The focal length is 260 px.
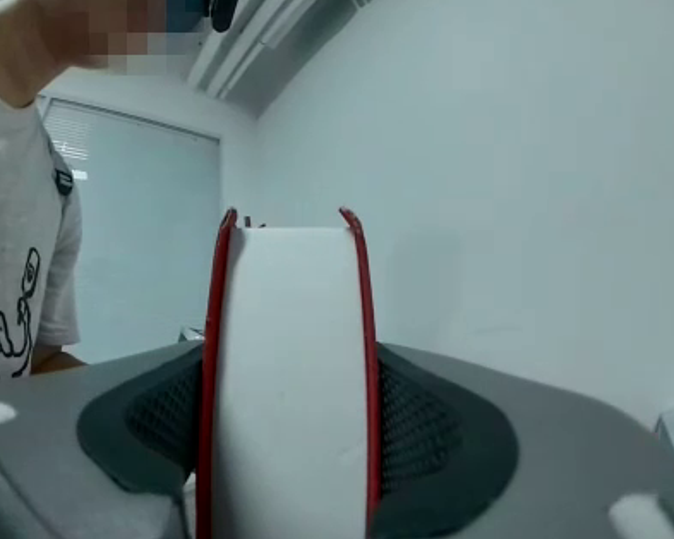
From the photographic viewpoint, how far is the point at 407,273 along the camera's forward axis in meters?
1.004

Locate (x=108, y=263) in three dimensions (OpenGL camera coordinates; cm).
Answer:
(-102.9, -1.3, -92.3)

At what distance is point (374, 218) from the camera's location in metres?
1.101

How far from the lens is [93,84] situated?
2.587ft

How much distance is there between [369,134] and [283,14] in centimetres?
94.0

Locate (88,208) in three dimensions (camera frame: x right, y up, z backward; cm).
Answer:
(-113.6, 23.6, -84.9)

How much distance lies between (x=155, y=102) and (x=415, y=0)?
1.530 m

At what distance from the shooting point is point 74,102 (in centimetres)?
73.3

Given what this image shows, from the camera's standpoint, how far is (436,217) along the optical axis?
92.1cm

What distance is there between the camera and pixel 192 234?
1226 mm

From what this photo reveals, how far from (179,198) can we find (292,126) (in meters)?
0.835

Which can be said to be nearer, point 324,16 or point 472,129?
point 472,129

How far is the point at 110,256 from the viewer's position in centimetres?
93.0

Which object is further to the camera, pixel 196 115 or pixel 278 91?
pixel 278 91

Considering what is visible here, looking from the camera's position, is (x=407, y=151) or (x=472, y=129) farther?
(x=407, y=151)

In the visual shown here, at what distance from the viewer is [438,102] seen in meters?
0.879

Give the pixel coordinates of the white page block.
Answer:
(285,423)

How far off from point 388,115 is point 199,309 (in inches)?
52.08
